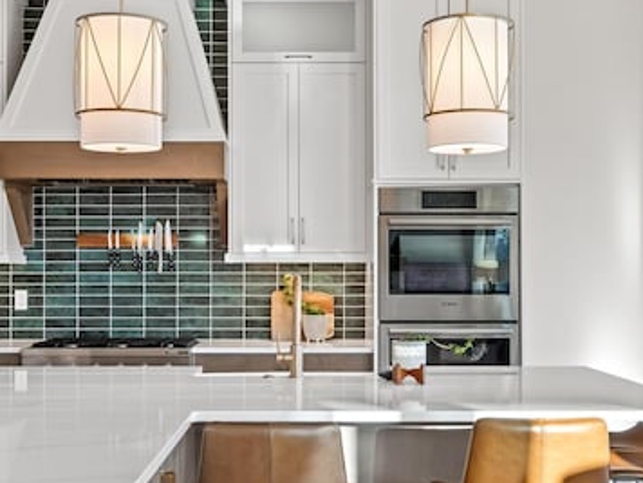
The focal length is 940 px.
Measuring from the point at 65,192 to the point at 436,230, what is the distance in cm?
214

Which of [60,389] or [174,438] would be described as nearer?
[174,438]

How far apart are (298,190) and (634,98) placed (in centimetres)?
209

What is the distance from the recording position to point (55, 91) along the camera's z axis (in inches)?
194

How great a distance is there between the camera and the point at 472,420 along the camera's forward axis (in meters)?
2.49

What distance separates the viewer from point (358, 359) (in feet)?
15.9

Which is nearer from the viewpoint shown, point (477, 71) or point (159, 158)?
point (477, 71)

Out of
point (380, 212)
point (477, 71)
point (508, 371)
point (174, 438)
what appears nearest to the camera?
point (174, 438)

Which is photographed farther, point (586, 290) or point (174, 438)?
point (586, 290)

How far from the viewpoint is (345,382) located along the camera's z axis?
10.1 feet

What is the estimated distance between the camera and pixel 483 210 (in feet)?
16.0

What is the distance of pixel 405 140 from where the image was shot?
486 centimetres

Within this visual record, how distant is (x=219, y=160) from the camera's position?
4.92 m

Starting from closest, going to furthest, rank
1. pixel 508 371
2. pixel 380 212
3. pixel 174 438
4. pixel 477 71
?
pixel 174 438 → pixel 477 71 → pixel 508 371 → pixel 380 212

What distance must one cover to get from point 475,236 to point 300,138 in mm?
1066

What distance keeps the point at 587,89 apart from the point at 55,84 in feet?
9.89

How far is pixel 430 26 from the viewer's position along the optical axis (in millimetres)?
2825

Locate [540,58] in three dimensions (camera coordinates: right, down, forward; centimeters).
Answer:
(128, -106, 555)

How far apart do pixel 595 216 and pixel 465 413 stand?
11.0ft

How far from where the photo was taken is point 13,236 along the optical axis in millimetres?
5127

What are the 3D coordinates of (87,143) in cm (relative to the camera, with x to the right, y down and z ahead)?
(-72, -30, 289)

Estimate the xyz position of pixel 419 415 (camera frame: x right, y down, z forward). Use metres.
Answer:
(0.26, 0.46, 2.45)

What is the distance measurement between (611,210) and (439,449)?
3.15 metres
